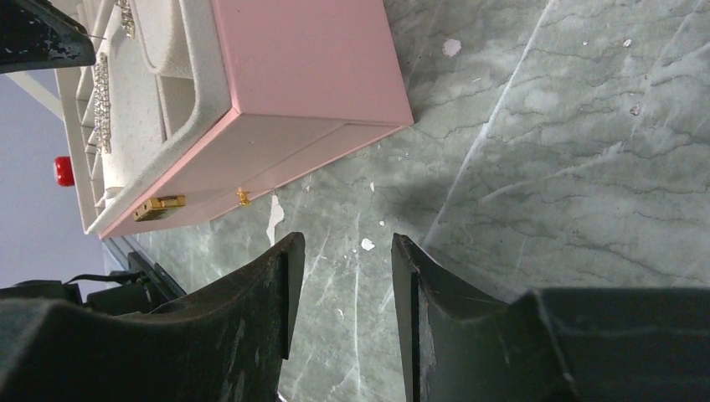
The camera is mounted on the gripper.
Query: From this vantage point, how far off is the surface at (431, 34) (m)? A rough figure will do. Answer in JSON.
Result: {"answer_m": 0.14}
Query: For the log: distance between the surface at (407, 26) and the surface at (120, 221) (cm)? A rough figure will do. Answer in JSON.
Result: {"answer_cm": 18}
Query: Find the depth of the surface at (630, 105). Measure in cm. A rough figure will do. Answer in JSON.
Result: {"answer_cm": 10}
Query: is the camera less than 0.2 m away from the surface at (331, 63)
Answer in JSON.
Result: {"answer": true}
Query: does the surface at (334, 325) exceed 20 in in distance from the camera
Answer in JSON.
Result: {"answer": false}
